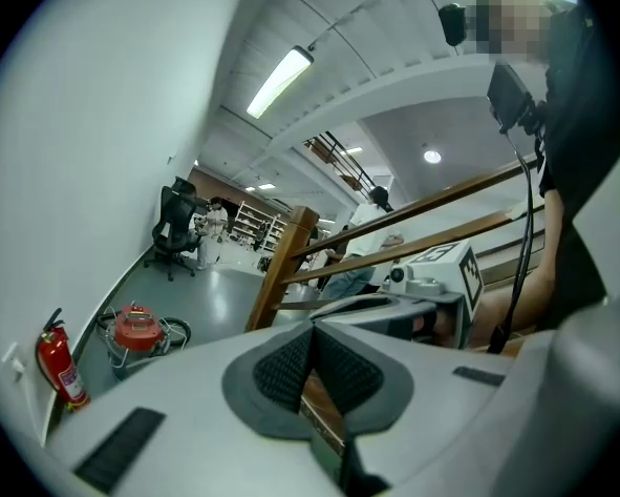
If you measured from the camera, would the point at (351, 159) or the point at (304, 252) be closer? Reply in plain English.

The closer one is the point at (304, 252).

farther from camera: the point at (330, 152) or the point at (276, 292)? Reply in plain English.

It's the point at (330, 152).

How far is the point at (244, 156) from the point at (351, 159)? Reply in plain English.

Roughly 9.5ft in a straight line.

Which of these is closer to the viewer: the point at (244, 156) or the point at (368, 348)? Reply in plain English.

The nearer one is the point at (368, 348).

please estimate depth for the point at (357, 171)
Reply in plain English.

About 14.2ft from the camera.

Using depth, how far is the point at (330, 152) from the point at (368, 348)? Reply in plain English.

Somewhere around 13.8ft.

